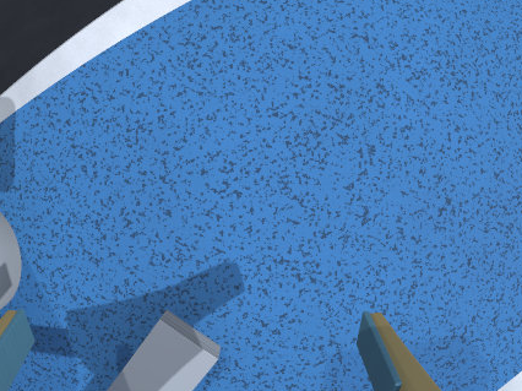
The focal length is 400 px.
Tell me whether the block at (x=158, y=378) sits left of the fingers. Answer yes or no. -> Yes.
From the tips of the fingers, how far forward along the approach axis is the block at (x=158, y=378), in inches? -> Approx. 1.2 in.
